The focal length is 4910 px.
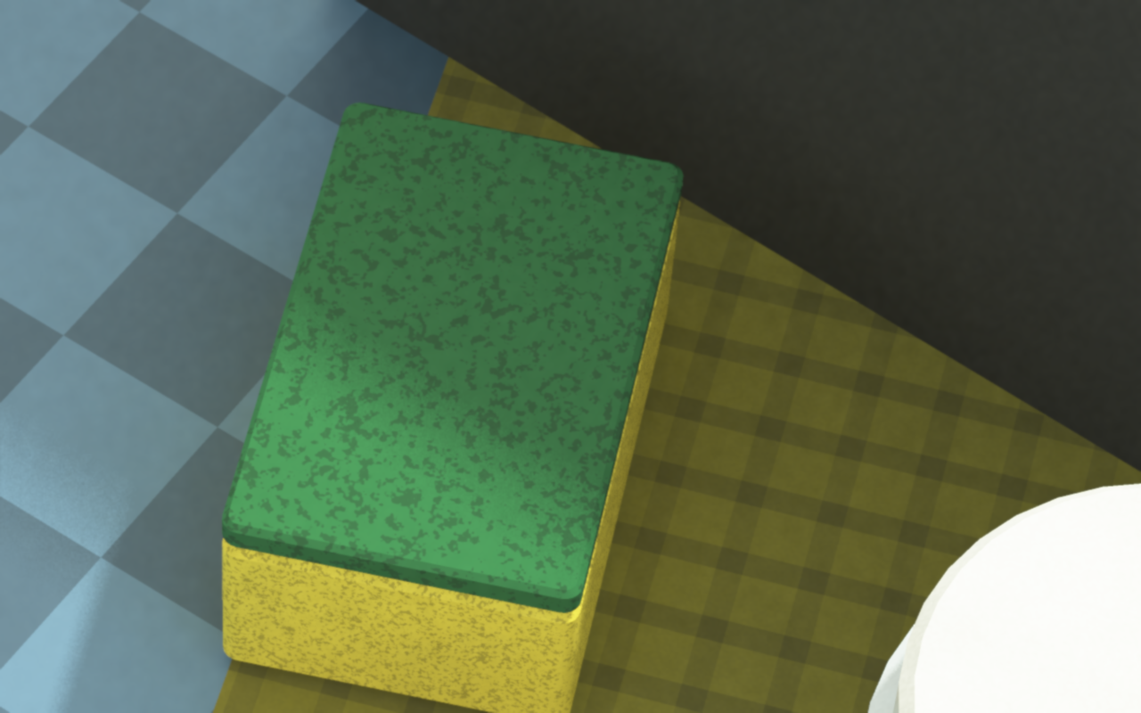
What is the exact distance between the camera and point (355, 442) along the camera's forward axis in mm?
776

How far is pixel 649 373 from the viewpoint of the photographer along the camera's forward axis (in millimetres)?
825

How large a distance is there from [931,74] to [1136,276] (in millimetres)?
47

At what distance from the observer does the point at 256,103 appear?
2.841ft

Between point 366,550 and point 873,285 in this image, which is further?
point 873,285

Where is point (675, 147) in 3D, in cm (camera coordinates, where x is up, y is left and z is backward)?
(3.6, -1.8, -85.0)

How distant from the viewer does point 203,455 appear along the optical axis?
2.695ft

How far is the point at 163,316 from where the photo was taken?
2.749 ft

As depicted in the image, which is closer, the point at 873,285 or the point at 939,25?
the point at 939,25

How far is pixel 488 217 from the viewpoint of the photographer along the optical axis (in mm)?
803

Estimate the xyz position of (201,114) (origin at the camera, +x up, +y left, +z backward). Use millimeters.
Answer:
(43, 65, -864)

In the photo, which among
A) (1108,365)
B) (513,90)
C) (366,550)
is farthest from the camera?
(513,90)

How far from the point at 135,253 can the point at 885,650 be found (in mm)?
148

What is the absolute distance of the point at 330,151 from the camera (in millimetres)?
861

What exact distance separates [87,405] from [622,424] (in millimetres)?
100

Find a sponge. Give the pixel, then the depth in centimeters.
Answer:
(450,413), 78.0 centimeters

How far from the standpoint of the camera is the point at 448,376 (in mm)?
784

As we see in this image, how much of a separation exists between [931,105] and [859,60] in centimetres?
1.4
